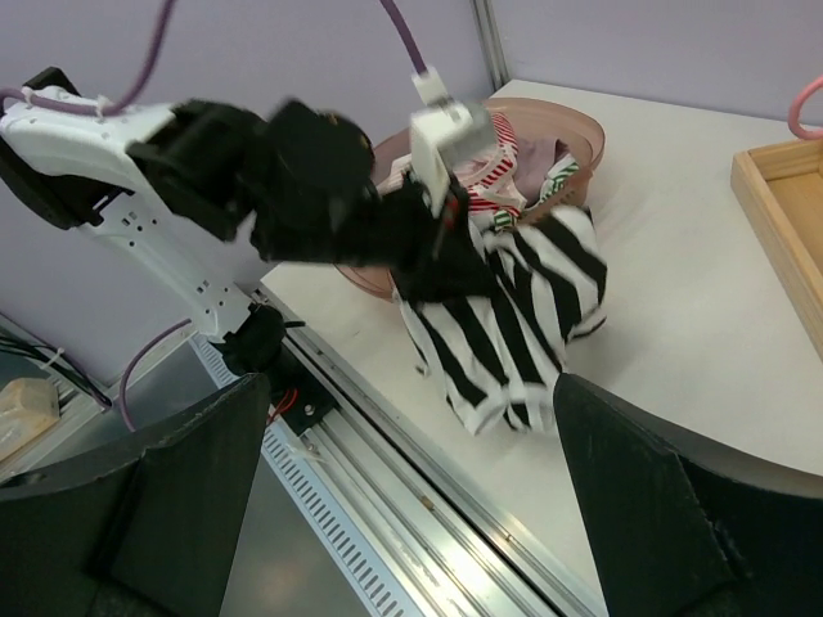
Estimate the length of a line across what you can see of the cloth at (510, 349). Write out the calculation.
Real size ≈ 19.8 cm
Endpoints: (493, 231), (522, 431)
Apparent size = sqrt((522 - 493)^2 + (431 - 231)^2) = 202 px
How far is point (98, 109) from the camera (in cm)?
38.1
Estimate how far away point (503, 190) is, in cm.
71.5
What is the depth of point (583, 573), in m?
0.460
